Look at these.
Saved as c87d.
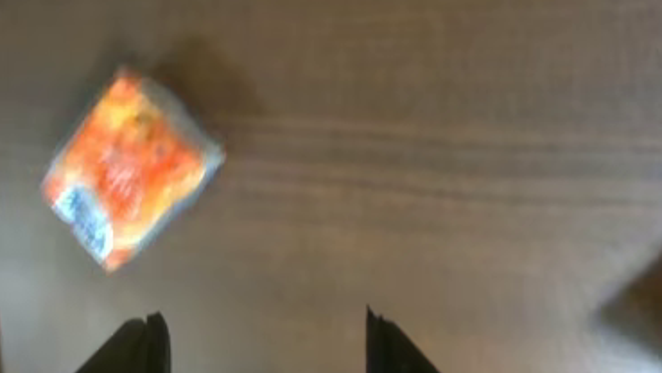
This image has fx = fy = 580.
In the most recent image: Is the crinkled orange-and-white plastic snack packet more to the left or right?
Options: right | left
left
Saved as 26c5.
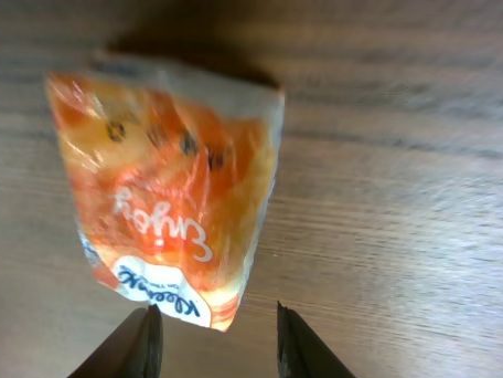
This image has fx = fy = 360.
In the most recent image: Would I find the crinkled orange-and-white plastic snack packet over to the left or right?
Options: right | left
left
